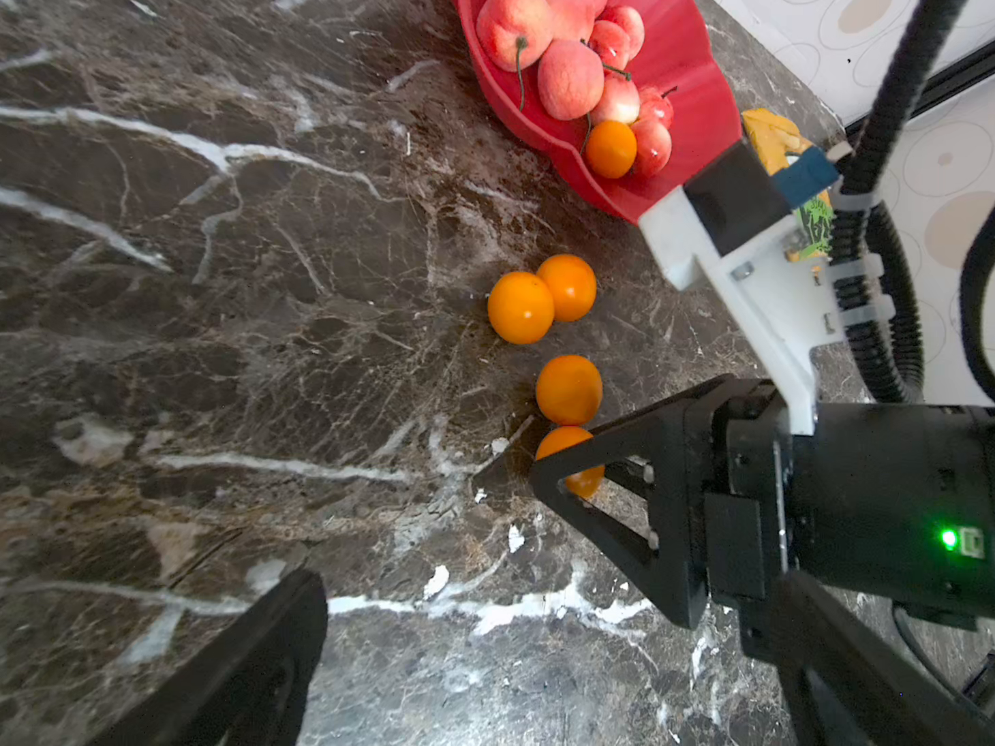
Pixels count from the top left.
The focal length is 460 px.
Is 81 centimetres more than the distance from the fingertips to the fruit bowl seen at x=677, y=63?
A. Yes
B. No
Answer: A
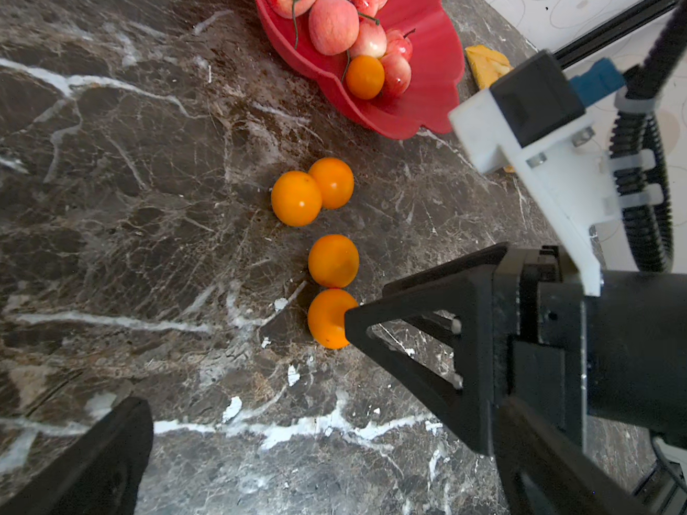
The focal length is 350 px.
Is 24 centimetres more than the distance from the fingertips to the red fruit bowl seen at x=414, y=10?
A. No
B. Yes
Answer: A
